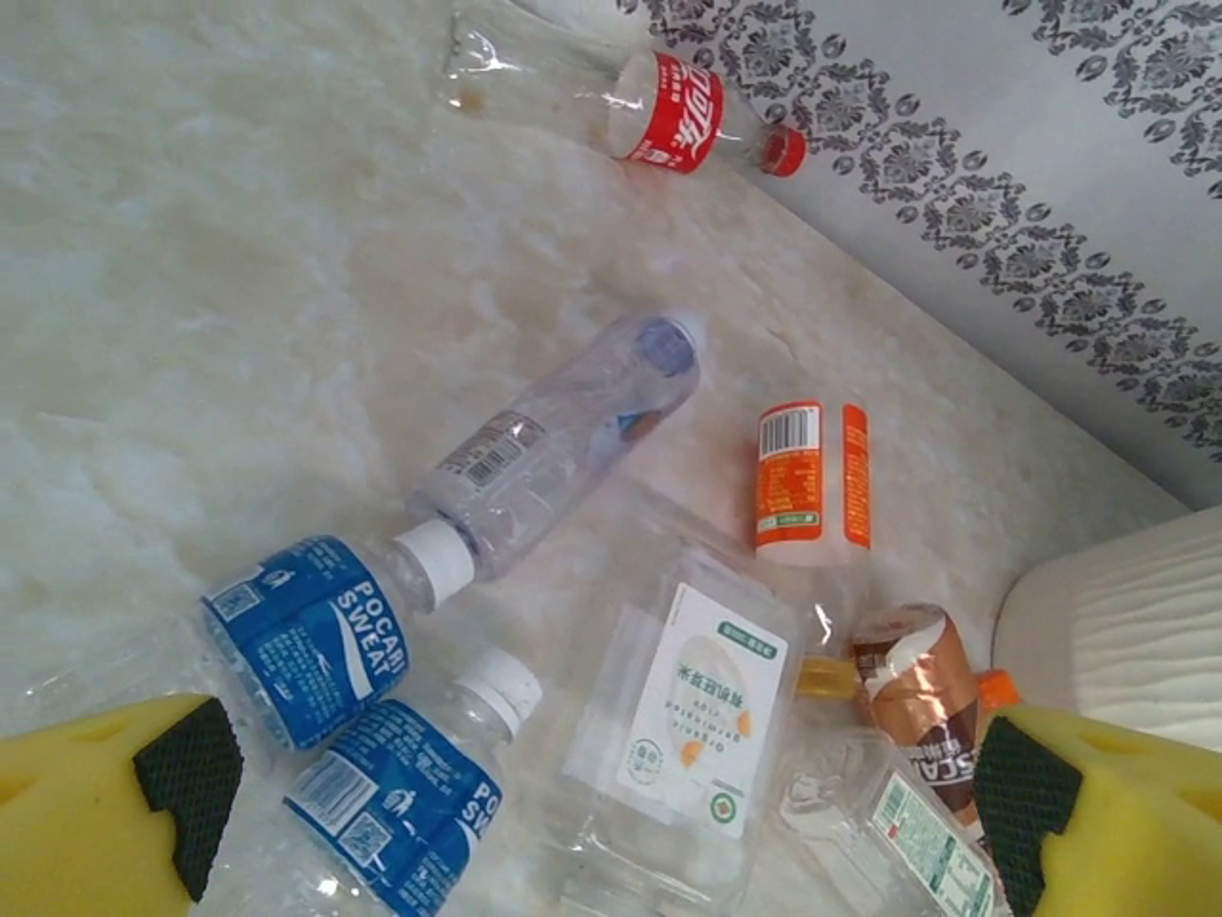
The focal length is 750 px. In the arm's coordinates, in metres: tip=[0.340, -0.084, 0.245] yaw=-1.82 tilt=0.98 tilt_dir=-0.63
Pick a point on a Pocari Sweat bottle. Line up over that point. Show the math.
Pocari Sweat bottle: pixel (312, 625)
Spot straight below the gripper: (333, 775)
Error right in the image ≈ -0.015 m
Error up in the image ≈ 0.045 m
Image right, in the arm's axes = (cos(yaw), sin(yaw)) = (cos(-1.82), sin(-1.82)) = (-0.247, -0.969)
Image up, in the arm's axes = (-sin(yaw), cos(yaw)) = (0.969, -0.247)
Move = error right · image right + error up · image up = -0.015 · (-0.247, -0.969) + 0.045 · (0.969, -0.247) = (0.047, 0.003) m
New position = tip + move = (0.340, -0.084) + (0.047, 0.003) = (0.387, -0.081) m
Distance to move = √(0.047² + 0.003²) = 0.047 m
Lined up already (within 0.02 m)? 0.047 ≥ 0.02, so no
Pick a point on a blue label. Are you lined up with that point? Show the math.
Blue label: pixel (396, 801)
Spot straight below the gripper: (333, 775)
Error right in the image ≈ 0.018 m
Error up in the image ≈ -0.008 m
Image right, in the arm's axes = (cos(yaw), sin(yaw)) = (cos(-1.82), sin(-1.82)) = (-0.247, -0.969)
Image up, in the arm's axes = (-sin(yaw), cos(yaw)) = (0.969, -0.247)
Move = error right · image right + error up · image up = 0.018 · (-0.247, -0.969) + (-0.008) · (0.969, -0.247) = (-0.012, -0.015) m
New position = tip + move = (0.340, -0.084) + (-0.012, -0.015) = (0.328, -0.099) m
Distance to move = √((-0.012)² + (-0.015)²) = 0.019 m
Lined up (within 0.02 m)? 0.019 < 0.02, so yes
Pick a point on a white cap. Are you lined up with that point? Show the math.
White cap: pixel (440, 549)
Spot straight below the gripper: (333, 775)
Error right in the image ≈ 0.029 m
Error up in the image ≈ 0.082 m
Image right, in the arm's axes = (cos(yaw), sin(yaw)) = (cos(-1.82), sin(-1.82)) = (-0.247, -0.969)
Image up, in the arm's axes = (-sin(yaw), cos(yaw)) = (0.969, -0.247)
Move = error right · image right + error up · image up = 0.029 · (-0.247, -0.969) + 0.082 · (0.969, -0.247) = (0.072, -0.048) m
New position = tip + move = (0.340, -0.084) + (0.072, -0.048) = (0.412, -0.132) m
Distance to move = √(0.072² + (-0.048)²) = 0.087 m
Lined up (within 0.02 m)? 0.087 ≥ 0.02, so no
